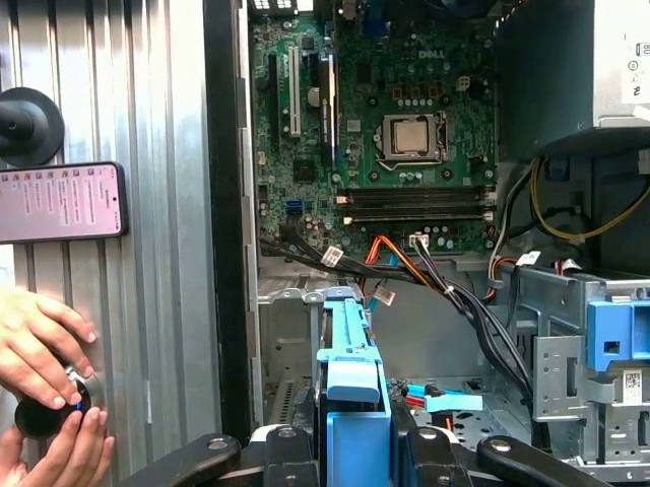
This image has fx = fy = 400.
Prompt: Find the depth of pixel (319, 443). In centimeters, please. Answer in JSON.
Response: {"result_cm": 13.5}

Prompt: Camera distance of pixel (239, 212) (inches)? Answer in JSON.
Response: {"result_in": 10.1}

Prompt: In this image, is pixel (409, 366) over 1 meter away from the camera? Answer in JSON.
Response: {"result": false}

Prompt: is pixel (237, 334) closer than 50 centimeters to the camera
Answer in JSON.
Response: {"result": true}

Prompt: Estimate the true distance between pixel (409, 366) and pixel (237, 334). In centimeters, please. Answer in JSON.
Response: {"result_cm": 24.7}

